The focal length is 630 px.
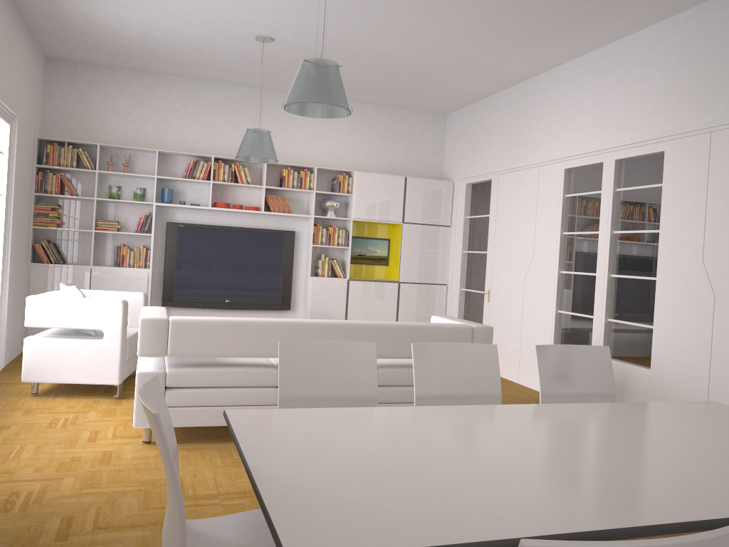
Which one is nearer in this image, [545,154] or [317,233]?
[545,154]

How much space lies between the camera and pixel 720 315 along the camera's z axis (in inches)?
184

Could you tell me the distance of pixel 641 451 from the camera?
2191 millimetres

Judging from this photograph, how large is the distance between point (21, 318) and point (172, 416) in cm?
386

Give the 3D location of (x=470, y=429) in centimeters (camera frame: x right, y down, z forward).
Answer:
(40, 63, 234)

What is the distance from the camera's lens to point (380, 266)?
29.5ft

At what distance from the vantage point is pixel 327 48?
668 cm

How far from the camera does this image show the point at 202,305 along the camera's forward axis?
26.8 ft

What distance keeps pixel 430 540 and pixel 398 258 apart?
7481mm

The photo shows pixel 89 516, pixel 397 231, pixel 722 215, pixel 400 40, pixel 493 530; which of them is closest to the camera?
pixel 493 530

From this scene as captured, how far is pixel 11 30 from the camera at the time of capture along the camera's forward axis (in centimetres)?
583

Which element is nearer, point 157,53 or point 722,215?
point 722,215

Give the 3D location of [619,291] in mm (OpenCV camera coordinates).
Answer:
(2330, 286, 5763)

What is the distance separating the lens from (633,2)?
5064 millimetres

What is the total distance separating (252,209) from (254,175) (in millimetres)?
521

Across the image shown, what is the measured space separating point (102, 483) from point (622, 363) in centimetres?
432

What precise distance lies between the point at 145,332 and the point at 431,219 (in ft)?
17.9

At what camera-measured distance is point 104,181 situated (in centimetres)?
781

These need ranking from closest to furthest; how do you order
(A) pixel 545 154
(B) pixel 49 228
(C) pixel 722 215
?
(C) pixel 722 215
(A) pixel 545 154
(B) pixel 49 228

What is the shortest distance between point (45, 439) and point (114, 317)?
133cm

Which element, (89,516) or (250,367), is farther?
(250,367)

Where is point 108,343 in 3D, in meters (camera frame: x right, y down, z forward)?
(-2.14, 0.70, 5.29)

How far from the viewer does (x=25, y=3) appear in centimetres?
590
